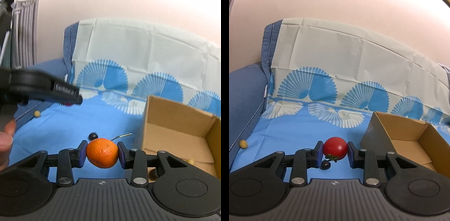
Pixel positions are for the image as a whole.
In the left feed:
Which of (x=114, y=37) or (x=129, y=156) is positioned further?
(x=114, y=37)

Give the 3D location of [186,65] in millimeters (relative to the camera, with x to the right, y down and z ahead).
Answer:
(393, -235, 540)

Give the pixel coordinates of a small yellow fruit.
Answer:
(190,161)

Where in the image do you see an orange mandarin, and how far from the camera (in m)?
(102, 153), 0.106 m

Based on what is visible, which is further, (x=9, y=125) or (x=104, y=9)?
(x=104, y=9)

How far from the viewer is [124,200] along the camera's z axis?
1.76 inches

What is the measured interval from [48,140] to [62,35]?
805 mm

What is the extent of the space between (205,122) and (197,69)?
329 millimetres

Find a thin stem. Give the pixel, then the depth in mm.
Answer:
[126, 135], 424 mm

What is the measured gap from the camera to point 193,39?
0.490 metres

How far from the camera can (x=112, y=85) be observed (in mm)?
648

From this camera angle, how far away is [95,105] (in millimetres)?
554

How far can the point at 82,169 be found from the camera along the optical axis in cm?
28.4

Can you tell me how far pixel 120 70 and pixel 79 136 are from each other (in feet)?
1.296

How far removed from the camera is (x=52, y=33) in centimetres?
78.3

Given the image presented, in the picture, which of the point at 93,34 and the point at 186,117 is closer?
the point at 186,117

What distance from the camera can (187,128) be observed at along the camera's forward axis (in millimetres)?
400

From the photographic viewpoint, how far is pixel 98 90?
0.676m

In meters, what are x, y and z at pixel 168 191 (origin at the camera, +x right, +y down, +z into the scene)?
(0.029, 0.038, 0.047)

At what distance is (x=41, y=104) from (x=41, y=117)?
0.063 metres
